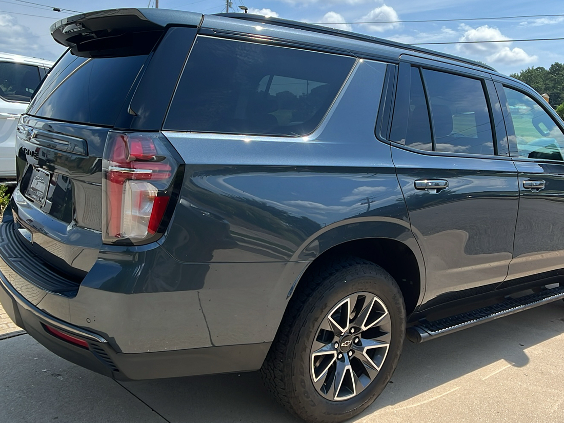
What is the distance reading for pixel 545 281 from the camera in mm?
4000

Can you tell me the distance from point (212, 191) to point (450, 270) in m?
1.68

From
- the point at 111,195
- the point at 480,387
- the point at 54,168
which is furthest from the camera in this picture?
the point at 480,387

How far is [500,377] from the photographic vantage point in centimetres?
338

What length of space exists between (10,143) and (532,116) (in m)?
6.40

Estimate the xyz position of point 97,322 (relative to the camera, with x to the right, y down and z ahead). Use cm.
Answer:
(-75, 45, 212)

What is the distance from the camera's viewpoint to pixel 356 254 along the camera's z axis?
9.32 ft

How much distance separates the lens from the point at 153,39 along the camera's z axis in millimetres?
2295

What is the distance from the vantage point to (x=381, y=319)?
2783mm

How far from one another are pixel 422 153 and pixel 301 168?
0.92m

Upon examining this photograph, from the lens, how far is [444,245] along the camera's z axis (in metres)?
2.98

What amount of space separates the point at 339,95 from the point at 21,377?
97.8 inches

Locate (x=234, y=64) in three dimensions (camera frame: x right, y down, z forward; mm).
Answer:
(-214, -666, 2331)

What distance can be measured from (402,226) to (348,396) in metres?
0.96

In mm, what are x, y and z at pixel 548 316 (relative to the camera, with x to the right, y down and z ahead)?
(2458, 968, 4622)

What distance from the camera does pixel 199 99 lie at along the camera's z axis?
222 cm

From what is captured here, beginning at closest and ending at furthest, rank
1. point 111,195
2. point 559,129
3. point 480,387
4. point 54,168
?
point 111,195
point 54,168
point 480,387
point 559,129

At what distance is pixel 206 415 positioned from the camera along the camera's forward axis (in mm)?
2809

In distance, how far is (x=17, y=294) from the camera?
2.54 meters

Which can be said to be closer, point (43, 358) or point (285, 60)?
point (285, 60)

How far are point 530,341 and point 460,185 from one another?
179cm

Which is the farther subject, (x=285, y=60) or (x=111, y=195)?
(x=285, y=60)

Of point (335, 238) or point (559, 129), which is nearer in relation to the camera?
point (335, 238)
